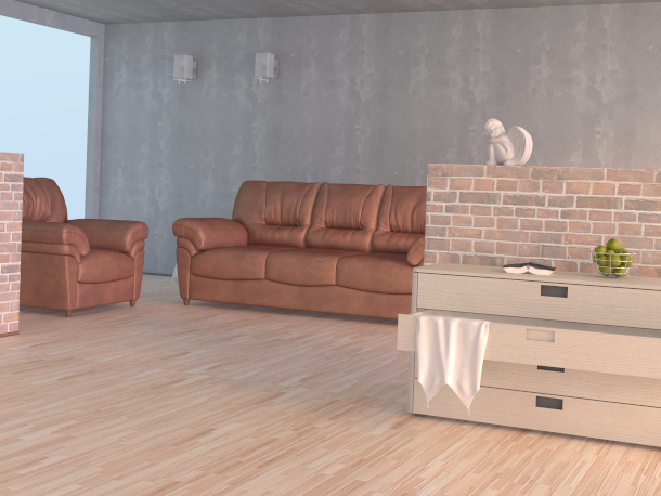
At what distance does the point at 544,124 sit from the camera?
7772 millimetres

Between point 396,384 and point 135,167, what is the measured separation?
18.3ft

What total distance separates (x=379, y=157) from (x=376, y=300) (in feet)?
7.09

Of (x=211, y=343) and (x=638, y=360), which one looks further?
(x=211, y=343)

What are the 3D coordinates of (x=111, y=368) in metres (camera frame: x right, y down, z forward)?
(-1.07, 0.59, 4.78)

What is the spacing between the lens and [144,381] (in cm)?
450

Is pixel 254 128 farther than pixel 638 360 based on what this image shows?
Yes

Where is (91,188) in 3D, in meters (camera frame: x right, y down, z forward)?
(-2.38, -0.59, 9.65)

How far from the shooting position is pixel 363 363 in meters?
5.14

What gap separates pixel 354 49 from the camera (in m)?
8.46

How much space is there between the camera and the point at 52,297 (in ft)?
21.2

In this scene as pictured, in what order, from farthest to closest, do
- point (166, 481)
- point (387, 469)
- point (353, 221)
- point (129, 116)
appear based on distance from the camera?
point (129, 116)
point (353, 221)
point (387, 469)
point (166, 481)

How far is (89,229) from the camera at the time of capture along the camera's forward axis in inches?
280

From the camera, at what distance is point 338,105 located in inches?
337

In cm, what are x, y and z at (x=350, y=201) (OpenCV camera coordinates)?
(16, -36, 742)

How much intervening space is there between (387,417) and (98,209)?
21.0 ft

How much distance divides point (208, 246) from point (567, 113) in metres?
3.06

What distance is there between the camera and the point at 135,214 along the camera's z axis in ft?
31.3

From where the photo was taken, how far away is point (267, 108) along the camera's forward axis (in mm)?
8865

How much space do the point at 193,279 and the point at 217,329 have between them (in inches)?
45.4

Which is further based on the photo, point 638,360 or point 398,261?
point 398,261

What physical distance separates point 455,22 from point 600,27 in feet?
4.00

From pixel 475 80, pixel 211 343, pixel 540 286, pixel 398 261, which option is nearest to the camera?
pixel 540 286
